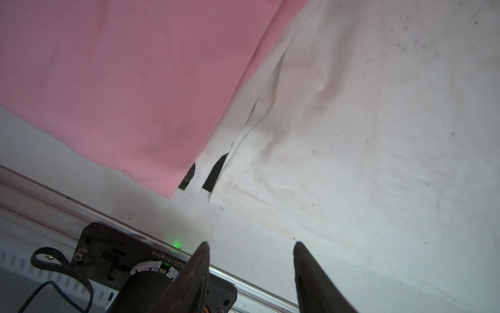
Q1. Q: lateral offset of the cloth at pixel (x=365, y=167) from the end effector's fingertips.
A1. Roughly 4.9 inches to the right.

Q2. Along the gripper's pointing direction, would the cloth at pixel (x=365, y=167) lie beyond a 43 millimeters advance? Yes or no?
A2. yes

